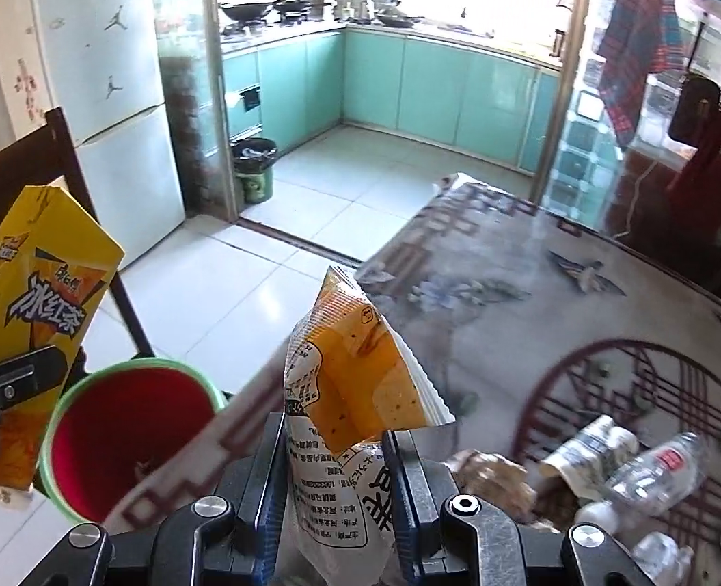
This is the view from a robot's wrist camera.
further back: the worktop at (547, 303) or the orange-and-white plastic snack bag at (348, 433) = The worktop
closer one (pixel (121, 383), pixel (326, 205)) = Pixel (121, 383)
real distance pixel (455, 148) to pixel (171, 83) = 1.76 m
pixel (309, 252) camera range = 1.74 m
pixel (595, 61) camera range = 0.82 m
viewer distance to pixel (455, 148) = 2.58 m
range to pixel (301, 241) = 1.79 m
pixel (171, 83) depth = 1.57 m
